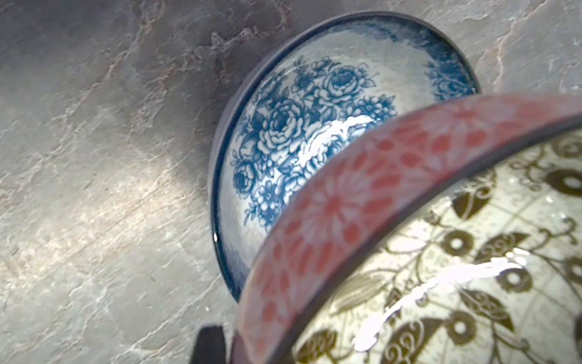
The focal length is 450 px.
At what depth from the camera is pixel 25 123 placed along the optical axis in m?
0.162

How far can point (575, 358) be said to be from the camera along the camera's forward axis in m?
0.139

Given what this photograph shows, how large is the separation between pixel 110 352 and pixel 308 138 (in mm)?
128

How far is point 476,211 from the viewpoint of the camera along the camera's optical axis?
137mm

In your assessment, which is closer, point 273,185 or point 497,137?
point 497,137

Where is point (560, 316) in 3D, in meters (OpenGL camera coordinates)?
(0.070, -0.032, -0.140)

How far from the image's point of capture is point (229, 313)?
0.775 feet

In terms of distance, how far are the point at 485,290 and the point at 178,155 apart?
12.1 cm

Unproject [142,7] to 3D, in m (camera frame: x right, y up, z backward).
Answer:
(-0.058, 0.064, -0.166)

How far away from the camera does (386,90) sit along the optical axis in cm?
20.3

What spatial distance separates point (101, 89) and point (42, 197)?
0.047 meters

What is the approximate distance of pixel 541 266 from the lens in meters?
0.139

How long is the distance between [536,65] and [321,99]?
0.146 metres

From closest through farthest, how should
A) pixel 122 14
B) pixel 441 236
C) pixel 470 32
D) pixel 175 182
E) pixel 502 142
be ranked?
1. pixel 502 142
2. pixel 441 236
3. pixel 122 14
4. pixel 175 182
5. pixel 470 32

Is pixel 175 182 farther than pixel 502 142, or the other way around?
pixel 175 182

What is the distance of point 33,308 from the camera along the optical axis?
0.625 ft

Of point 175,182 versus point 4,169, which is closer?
point 4,169

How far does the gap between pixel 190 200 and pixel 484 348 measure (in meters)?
0.119

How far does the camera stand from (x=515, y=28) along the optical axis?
10.10 inches

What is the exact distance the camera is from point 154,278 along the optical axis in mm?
211

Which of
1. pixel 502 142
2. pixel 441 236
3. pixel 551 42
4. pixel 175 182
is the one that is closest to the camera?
pixel 502 142

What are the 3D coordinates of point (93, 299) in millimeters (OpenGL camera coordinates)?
(-87, -47, -201)

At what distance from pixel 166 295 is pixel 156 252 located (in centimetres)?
2.2
